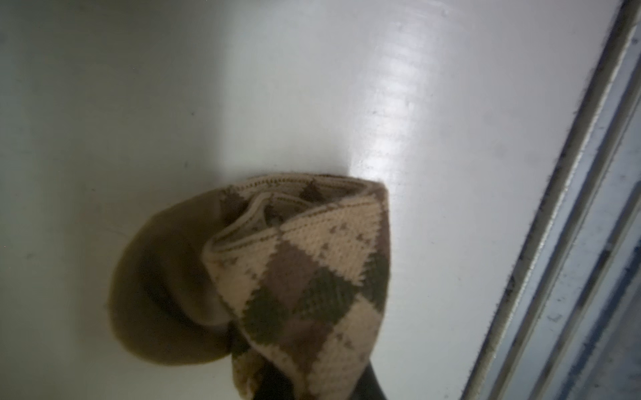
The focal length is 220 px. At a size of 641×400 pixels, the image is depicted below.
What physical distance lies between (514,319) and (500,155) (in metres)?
0.090

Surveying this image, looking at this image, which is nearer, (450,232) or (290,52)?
(290,52)

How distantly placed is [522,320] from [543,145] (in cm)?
9.2

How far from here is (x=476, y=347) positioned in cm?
13.1

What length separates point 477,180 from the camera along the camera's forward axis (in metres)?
0.104

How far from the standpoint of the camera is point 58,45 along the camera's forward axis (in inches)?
2.93

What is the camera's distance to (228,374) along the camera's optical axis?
0.377ft

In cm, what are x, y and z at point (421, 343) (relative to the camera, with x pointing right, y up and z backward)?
(5.7, -7.6, -12.5)

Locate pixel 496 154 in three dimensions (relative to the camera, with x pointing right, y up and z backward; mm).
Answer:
(80, 19, -102)

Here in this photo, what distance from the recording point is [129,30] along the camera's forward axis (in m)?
0.075

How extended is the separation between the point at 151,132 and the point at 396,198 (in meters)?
0.102

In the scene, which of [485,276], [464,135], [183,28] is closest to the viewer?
[183,28]

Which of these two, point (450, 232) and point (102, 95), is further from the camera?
point (450, 232)

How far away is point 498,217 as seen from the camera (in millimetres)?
110

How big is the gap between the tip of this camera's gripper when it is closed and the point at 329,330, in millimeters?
41

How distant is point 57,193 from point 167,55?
0.066 meters

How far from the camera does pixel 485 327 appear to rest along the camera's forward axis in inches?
5.03

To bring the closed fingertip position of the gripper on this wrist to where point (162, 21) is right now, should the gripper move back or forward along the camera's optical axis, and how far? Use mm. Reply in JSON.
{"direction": "back", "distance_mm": 18}

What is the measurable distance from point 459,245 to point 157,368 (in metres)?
0.160

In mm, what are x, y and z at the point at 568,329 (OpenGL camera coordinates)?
(147, -72, -132)

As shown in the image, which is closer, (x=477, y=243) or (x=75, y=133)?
(x=75, y=133)

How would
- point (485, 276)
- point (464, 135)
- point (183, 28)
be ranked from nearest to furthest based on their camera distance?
point (183, 28) < point (464, 135) < point (485, 276)

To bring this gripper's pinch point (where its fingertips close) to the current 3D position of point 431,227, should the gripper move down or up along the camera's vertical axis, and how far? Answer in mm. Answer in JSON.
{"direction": "up", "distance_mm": 39}

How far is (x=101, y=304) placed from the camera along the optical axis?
0.098m

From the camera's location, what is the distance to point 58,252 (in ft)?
0.298

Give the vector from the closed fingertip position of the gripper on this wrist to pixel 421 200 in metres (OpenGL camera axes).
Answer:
(0.047, 0.051, -0.009)

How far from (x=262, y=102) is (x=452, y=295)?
0.129m
